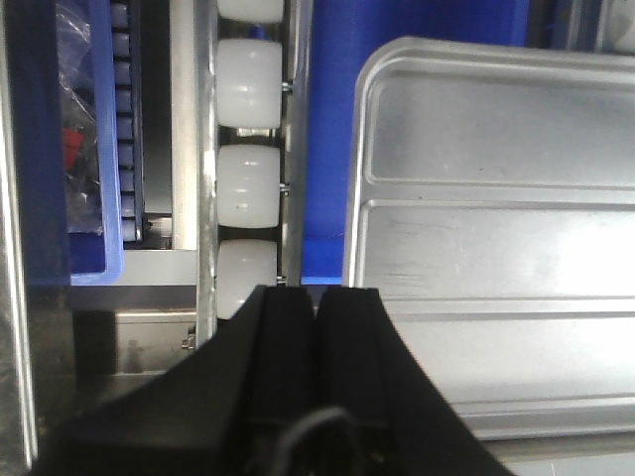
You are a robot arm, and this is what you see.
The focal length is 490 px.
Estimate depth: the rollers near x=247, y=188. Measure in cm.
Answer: 17.8
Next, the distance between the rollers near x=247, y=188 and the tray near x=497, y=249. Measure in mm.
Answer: 94
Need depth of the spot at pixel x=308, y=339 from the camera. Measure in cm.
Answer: 9.5
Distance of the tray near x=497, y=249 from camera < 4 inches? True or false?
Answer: False.
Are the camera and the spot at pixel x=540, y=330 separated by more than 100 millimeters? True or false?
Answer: True.
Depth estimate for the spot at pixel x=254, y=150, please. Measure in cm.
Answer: 18.3
